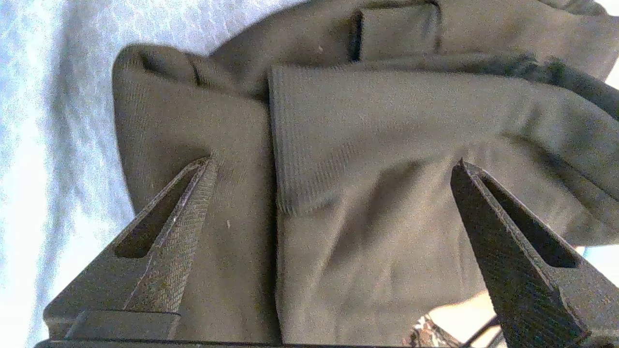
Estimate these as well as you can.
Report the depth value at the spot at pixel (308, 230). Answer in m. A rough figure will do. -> 0.15
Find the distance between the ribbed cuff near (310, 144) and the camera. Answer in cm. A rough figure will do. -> 14
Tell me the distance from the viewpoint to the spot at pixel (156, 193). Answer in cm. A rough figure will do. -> 12
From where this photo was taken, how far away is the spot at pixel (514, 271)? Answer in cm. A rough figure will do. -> 8
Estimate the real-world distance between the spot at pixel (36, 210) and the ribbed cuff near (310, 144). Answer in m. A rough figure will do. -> 0.11
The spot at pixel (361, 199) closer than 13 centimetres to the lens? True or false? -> False.
